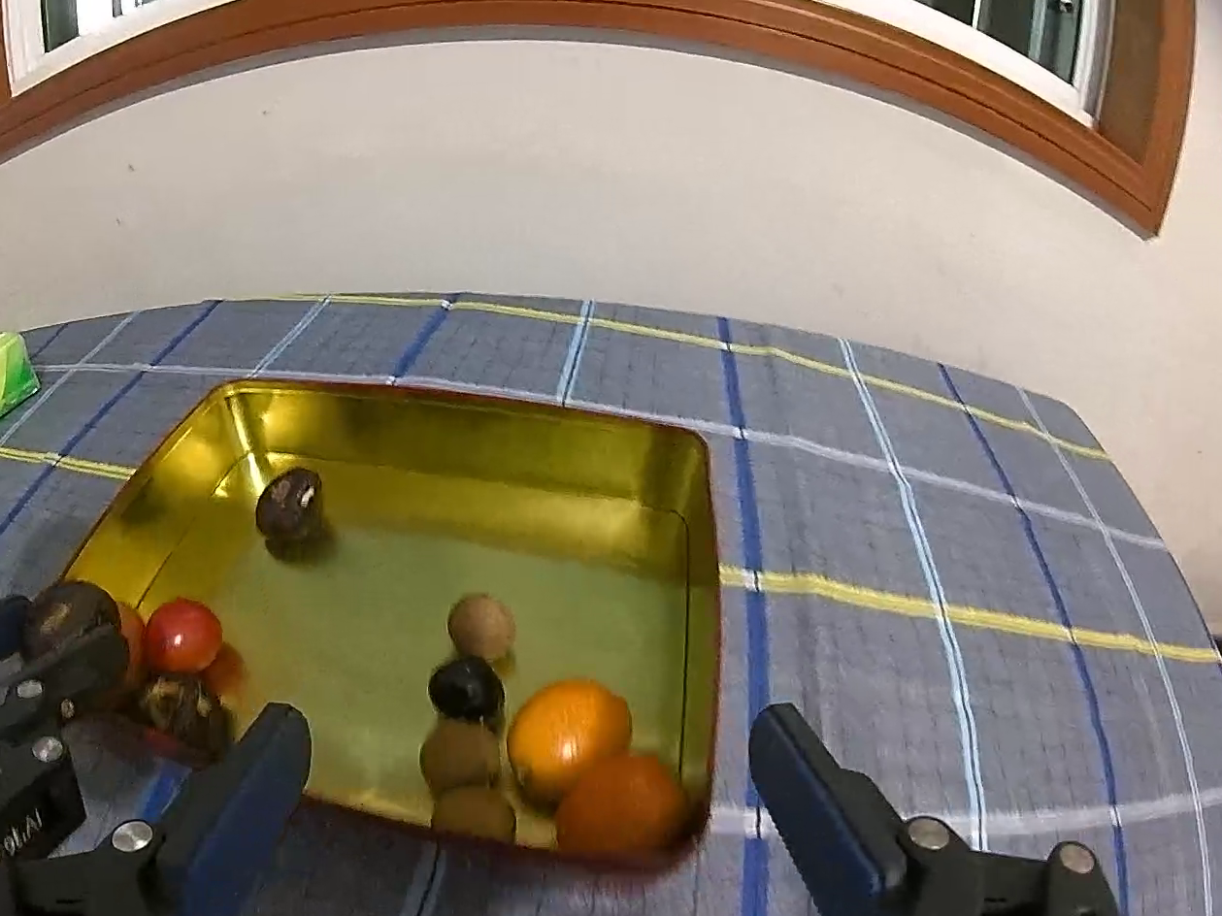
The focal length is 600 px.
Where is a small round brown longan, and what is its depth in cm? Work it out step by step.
Location: (482, 630)
Endpoints: (448, 617), (515, 635)
Apparent span = √((515 − 448)² + (635 − 617)²) = 69 px
Actual span ≈ 2.5 cm
Depth = focal length × actual span ÷ apparent span = 600 × 2.5 ÷ 69 = 21.7 cm
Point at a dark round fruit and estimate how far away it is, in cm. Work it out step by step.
Location: (466, 691)
Endpoints: (429, 683), (502, 692)
Apparent span = √((502 − 429)² + (692 − 683)²) = 74 px
Actual span ≈ 2.4 cm
Depth = focal length × actual span ÷ apparent span = 600 × 2.4 ÷ 74 = 19.5 cm
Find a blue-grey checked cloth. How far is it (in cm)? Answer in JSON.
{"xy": [946, 572], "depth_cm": 25.7}
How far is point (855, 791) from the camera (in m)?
0.078
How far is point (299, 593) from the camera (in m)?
0.238
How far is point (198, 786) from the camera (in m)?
0.076
